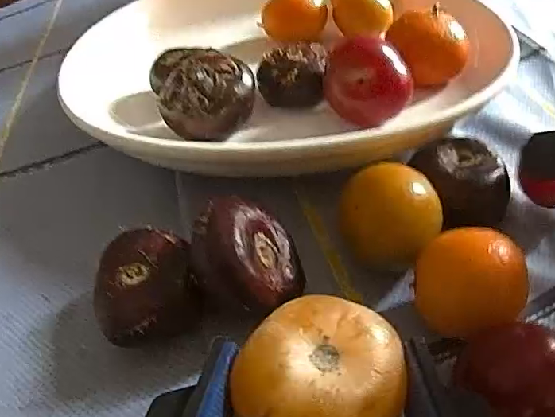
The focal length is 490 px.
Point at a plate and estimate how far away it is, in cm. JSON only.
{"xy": [106, 96], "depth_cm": 24.6}
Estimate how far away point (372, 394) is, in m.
0.10
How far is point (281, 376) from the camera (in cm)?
9.6
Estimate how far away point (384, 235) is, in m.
0.16
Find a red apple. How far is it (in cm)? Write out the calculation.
Pixel: (366, 79)
Edge pixels: (330, 104), (401, 56)
Apparent size = sqrt((401 - 330)^2 + (104 - 56)^2) = 86 px
Real size: about 3.8 cm
Depth = focal length * real size / apparent size = 490 * 3.8 / 86 = 21.7 cm
